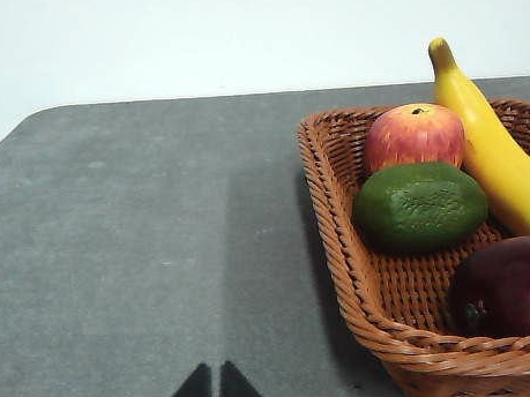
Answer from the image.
Determine the length of the green fruit at pixel 417,206. I need it in millimetres.
About 80 mm
Width of the green fruit at pixel 417,206 please. I need it in millimetres.
About 54 mm
For this image, determine the depth of the green fruit at pixel 417,206. I need it in millimetres.
About 315 mm
Measure the straight-line distance from the banana at pixel 529,200 to the red apple at pixel 413,133. I need it in millimetres.
About 84 mm
